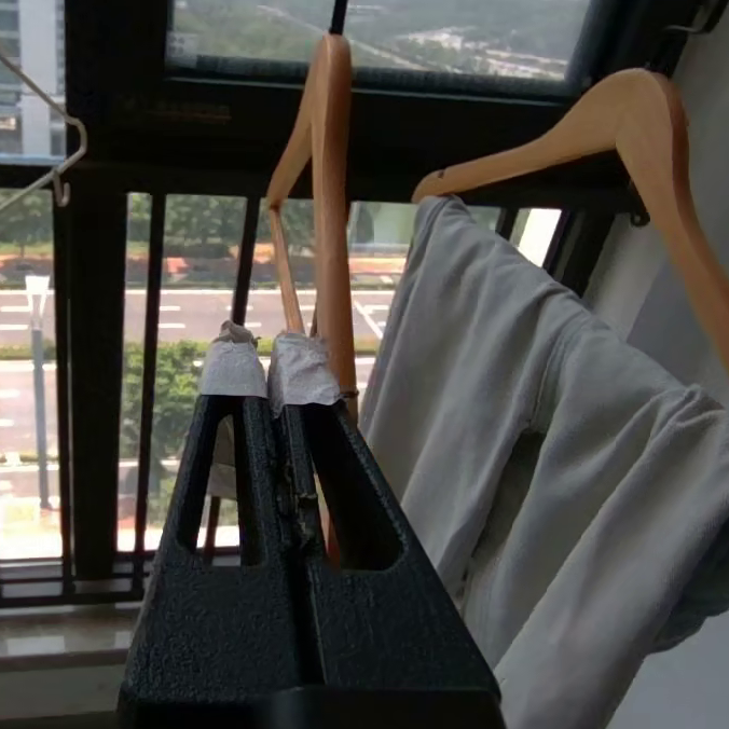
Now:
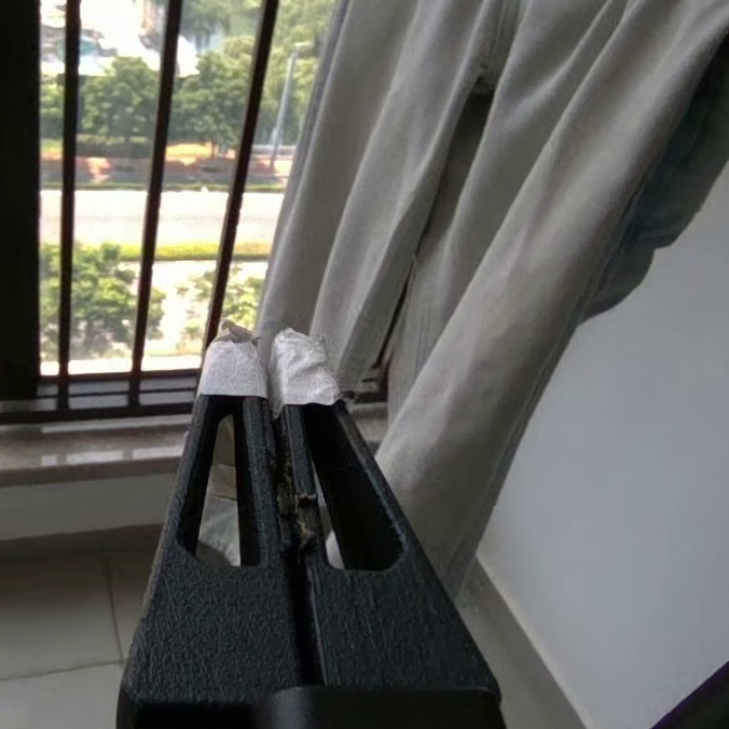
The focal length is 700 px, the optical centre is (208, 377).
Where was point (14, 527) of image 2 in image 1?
[87, 702]
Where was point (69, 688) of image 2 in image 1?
out of view
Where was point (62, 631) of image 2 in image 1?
out of view
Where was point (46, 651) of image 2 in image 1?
out of view
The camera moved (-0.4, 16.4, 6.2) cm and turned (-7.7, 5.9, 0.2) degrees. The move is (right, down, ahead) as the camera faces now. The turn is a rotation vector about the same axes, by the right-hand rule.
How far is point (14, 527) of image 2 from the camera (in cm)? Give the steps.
In image 1: (87, 702)
Lens distortion: small
Without the rotation = (87, 702) rotated by (7.7, -5.9, -0.2) degrees = (20, 600)
Parallax in y = 600 - 527 = 73 px
Pixels from centre = 600 - 377 = 223 px
Depth = (focal length * move down - pixels from centre * move ahead) / parallax = (700 * 16.4 - 223 * 6.2) / 73 = (11480 - 1382.6) / 73 = 10097.4 / 73 = 138.3 cm
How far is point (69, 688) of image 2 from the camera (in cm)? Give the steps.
In image 1: out of view, so can't triangulate
Estimated depth: about 116.9 cm
